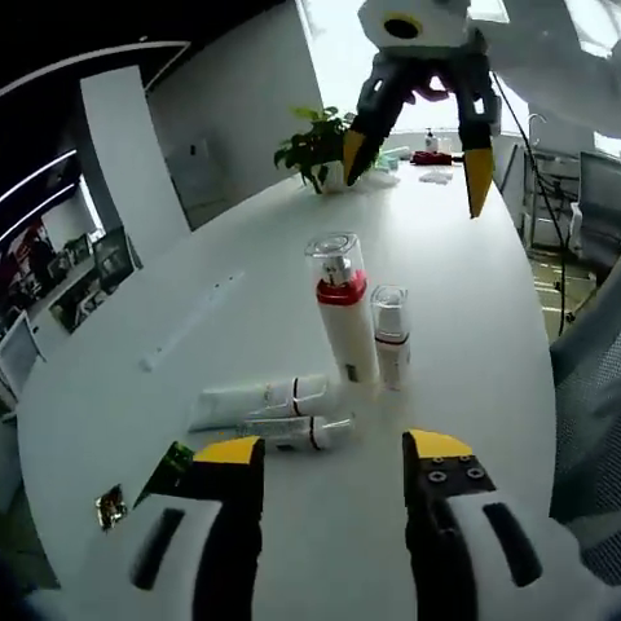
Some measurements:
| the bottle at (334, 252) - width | 3.8 cm |
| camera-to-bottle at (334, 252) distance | 20.6 cm |
